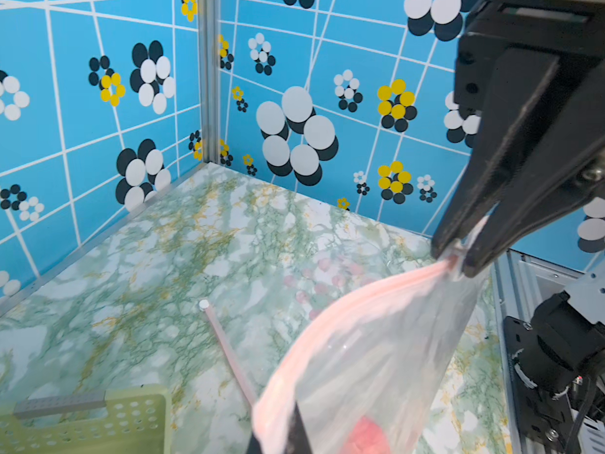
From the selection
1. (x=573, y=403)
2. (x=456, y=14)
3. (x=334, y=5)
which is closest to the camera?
(x=573, y=403)

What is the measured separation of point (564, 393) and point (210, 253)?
58.6 cm

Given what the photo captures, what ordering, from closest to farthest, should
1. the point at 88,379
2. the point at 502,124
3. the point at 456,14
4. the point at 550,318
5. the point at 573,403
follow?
1. the point at 502,124
2. the point at 88,379
3. the point at 550,318
4. the point at 573,403
5. the point at 456,14

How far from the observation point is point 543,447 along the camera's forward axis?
18.15 inches

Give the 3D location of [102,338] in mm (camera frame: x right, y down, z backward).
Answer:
(-290, 152, -451)

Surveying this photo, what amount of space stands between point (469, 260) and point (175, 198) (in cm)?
71.2

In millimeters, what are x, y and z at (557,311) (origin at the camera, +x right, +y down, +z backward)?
(330, 104, -466)

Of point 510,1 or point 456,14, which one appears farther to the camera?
point 456,14

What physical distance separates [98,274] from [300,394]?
57.1cm

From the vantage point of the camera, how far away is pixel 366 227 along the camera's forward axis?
0.77m

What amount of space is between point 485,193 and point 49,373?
1.701 feet

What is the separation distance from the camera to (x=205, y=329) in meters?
0.50

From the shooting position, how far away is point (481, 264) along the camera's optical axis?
5.23 inches

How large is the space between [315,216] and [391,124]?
0.813 feet

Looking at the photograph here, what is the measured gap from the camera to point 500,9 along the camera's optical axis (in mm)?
144

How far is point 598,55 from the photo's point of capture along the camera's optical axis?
4.75 inches

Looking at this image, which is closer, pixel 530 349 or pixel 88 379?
pixel 88 379

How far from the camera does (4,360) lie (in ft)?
1.32

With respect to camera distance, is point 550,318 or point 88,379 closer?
point 88,379

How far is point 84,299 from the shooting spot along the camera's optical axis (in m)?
0.49

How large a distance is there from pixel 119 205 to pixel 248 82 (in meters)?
0.40

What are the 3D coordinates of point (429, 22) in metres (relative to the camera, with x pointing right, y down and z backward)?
(0.225, -0.347, -0.626)

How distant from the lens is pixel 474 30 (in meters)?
0.14
